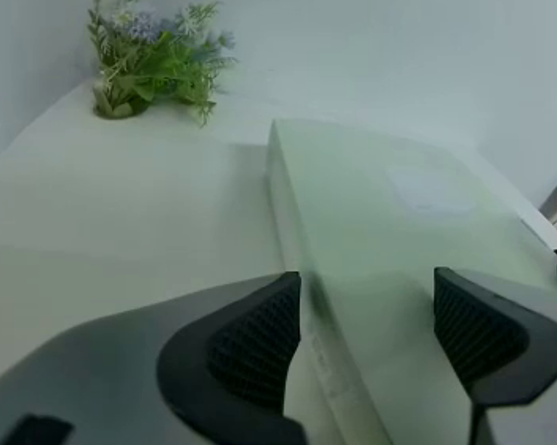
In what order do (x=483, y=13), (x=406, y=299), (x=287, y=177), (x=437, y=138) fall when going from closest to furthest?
(x=406, y=299) < (x=287, y=177) < (x=483, y=13) < (x=437, y=138)

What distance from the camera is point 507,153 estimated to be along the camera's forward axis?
1.499 ft

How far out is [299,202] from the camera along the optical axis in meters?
0.136

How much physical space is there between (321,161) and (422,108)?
1.170 feet

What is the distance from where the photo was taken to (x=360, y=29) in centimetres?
25.6

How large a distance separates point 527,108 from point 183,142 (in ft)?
2.484

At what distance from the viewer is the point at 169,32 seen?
0.211m

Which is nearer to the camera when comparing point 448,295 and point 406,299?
point 448,295

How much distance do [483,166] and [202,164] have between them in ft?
1.762

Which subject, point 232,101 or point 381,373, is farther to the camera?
point 232,101

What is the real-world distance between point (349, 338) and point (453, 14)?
0.462 m

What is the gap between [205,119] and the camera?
0.938ft

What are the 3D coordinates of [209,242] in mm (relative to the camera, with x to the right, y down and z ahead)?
(-53, 16, 195)

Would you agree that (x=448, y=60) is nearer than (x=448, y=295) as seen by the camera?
No

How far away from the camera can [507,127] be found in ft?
1.259

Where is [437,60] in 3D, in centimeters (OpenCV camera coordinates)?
(26.1, -27.4, 27.9)

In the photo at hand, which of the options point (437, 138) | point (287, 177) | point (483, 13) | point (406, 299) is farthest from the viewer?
point (437, 138)

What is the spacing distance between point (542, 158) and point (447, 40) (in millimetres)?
700

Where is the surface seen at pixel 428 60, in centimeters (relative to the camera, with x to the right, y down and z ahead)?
(24.1, -27.1, 28.2)

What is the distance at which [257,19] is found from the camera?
0.839 feet

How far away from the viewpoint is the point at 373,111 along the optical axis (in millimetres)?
363

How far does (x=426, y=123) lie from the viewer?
382 millimetres

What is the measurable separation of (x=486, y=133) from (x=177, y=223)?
643 mm
